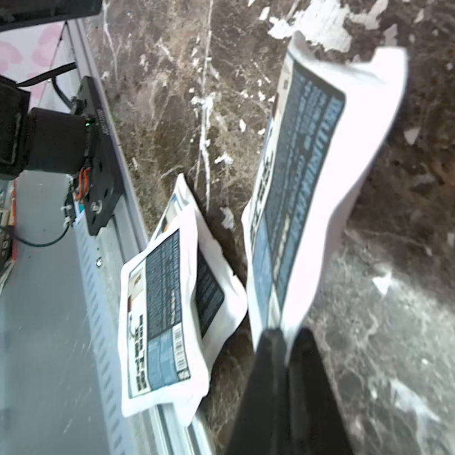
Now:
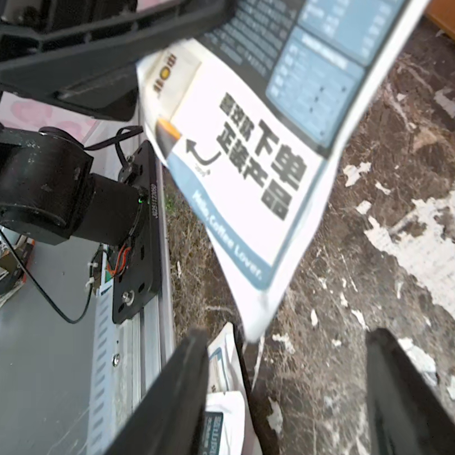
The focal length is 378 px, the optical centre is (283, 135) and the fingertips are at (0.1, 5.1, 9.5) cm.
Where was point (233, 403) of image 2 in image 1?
[186, 216]
